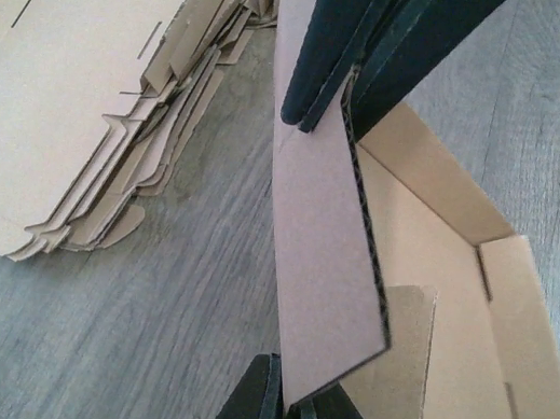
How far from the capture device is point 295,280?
0.240ft

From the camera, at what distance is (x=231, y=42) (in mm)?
455

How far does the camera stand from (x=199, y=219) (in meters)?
0.37

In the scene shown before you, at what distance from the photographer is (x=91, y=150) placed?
400 mm

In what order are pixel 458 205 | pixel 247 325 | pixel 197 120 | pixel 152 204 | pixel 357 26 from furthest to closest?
1. pixel 197 120
2. pixel 152 204
3. pixel 247 325
4. pixel 458 205
5. pixel 357 26

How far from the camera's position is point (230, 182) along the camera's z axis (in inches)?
14.93

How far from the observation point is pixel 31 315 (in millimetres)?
364

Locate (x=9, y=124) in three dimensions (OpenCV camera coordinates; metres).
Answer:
(-0.283, -0.089, 0.445)

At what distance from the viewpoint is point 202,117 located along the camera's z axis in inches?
17.09

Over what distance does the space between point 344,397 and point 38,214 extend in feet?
1.27

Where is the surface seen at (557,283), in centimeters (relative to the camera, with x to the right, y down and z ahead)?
(17.6, 4.7, 26.2)

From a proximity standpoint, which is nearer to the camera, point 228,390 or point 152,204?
point 228,390

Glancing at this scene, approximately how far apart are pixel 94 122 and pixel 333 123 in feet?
1.33

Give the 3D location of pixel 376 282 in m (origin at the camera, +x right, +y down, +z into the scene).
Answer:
(0.012, 0.010, 0.054)

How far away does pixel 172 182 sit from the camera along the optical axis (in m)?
0.40

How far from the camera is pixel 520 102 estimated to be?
1.116 feet

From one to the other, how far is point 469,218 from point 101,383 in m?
0.28

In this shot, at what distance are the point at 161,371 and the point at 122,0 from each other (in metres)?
0.40

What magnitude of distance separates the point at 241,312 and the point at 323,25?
0.27m

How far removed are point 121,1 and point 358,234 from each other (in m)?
0.52

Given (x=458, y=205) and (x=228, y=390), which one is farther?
(x=228, y=390)

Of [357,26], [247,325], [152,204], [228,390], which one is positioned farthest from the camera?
[152,204]

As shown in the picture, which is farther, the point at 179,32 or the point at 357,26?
the point at 179,32
